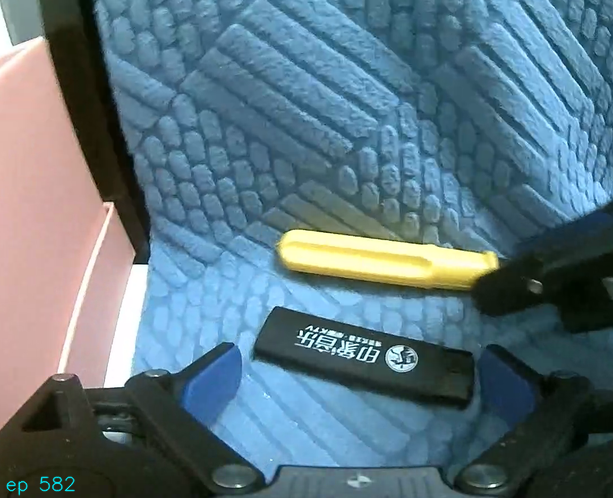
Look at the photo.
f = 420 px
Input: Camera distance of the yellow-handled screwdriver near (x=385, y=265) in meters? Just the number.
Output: 0.173
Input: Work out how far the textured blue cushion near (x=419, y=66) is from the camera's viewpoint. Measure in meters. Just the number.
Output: 0.140
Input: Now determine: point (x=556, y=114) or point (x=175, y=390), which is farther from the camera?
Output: point (x=556, y=114)
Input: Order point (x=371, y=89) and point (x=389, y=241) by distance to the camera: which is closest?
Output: point (x=371, y=89)
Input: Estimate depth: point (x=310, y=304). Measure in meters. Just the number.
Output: 0.180
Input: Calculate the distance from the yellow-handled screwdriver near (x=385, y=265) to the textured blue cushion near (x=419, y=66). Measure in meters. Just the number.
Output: 0.080
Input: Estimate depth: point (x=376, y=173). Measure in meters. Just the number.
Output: 0.169
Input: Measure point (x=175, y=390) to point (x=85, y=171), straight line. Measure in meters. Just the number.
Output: 0.111
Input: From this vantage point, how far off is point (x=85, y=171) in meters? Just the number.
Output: 0.163
